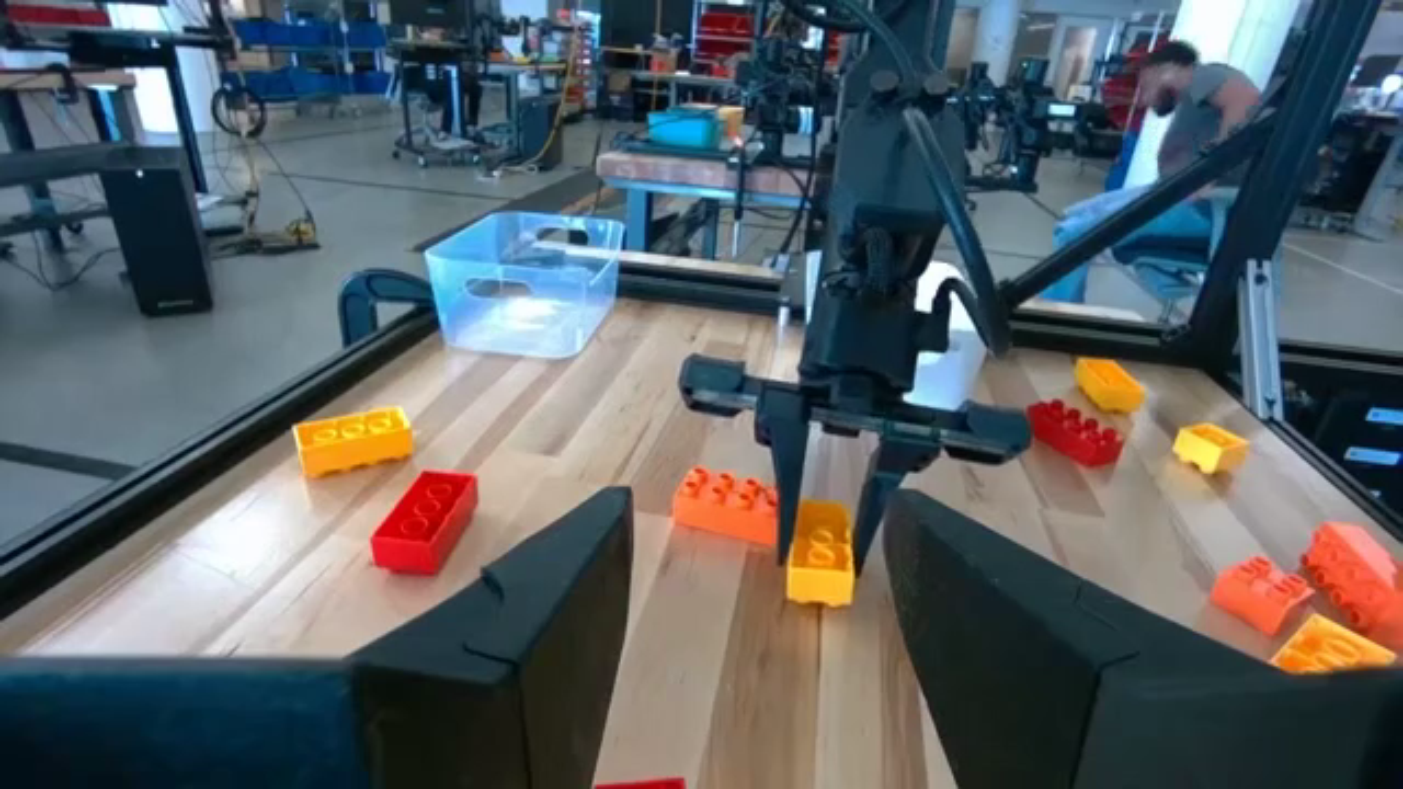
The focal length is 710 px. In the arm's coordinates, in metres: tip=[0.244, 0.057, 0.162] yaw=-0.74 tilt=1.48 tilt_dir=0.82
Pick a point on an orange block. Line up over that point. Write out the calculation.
Orange block: pixel (724, 502)
Spot straight below the gripper: below the image
Gap right in the image: about 0.008 m
Gap up in the image: about 0.252 m
Image right, in the arm's axes = (cos(yaw), sin(yaw)) = (cos(-0.74), sin(-0.74)) = (0.738, -0.674)
Image up, in the arm's axes = (-sin(yaw), cos(yaw)) = (0.674, 0.738)
Move = gap right * image right + gap up * image up = 0.008 * (0.738, -0.674) + 0.252 * (0.674, 0.738) = (0.176, 0.181) m
New position = tip + move = (0.244, 0.057) + (0.176, 0.181) = (0.420, 0.238) m
Distance to move = sqrt(0.176^2 + 0.181^2) = 0.252 m
Lined up before moving (within 0.02 m)? 0.252 >= 0.02, so no
